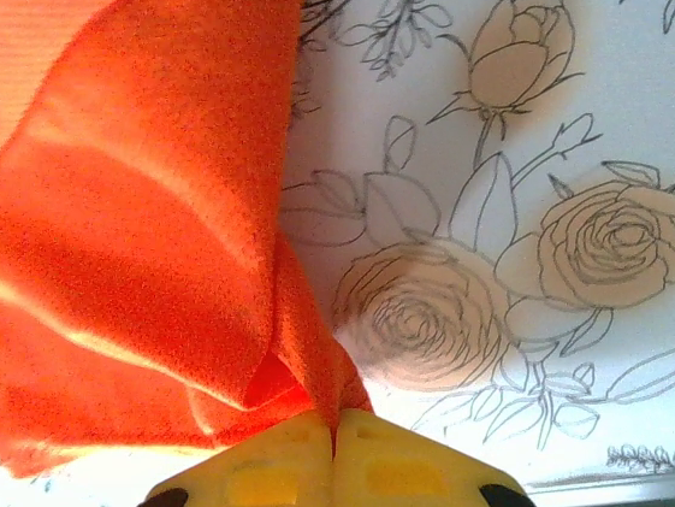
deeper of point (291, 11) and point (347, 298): Point (347, 298).
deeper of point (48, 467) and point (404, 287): Point (48, 467).
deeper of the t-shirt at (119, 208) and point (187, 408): Point (187, 408).
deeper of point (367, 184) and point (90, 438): Point (90, 438).
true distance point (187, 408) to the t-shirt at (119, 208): 0.057 meters.
